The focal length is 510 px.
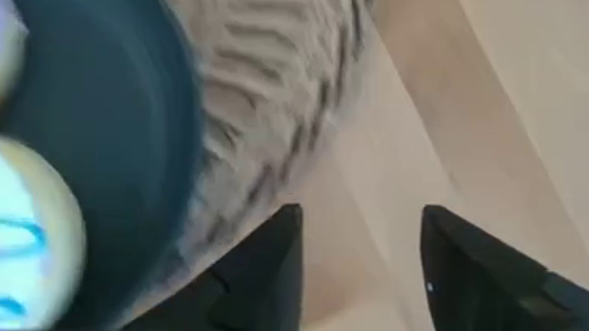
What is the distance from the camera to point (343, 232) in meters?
0.228

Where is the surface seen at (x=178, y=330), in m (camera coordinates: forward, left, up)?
(0.059, 0.013, -0.019)

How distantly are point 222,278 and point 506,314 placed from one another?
40 millimetres

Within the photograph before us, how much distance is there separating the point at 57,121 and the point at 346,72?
0.417ft

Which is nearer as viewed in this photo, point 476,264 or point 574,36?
point 476,264

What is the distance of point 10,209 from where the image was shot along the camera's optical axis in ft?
0.583

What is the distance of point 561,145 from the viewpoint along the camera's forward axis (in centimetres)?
24.5

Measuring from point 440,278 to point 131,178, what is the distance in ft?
0.499

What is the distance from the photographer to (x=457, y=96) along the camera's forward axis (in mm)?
245

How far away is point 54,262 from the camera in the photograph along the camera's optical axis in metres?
0.179

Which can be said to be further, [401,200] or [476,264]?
[401,200]

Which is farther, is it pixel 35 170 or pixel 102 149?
pixel 102 149

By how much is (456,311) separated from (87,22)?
0.197m

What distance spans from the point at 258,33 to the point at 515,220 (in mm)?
149

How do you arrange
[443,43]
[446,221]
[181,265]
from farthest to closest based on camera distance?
[443,43] → [181,265] → [446,221]

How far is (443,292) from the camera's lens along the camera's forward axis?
0.095 m

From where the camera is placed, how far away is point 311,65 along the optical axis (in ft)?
0.777

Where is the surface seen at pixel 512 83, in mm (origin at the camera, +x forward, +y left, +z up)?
(249, -110, 41)

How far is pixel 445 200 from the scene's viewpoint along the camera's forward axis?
23.5 cm

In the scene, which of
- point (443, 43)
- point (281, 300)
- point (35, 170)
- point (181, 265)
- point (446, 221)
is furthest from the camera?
point (443, 43)

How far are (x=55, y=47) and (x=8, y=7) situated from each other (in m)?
0.025

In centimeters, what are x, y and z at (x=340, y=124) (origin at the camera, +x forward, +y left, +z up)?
(23.7, -2.1, 1.9)

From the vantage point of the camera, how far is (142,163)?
0.708 ft
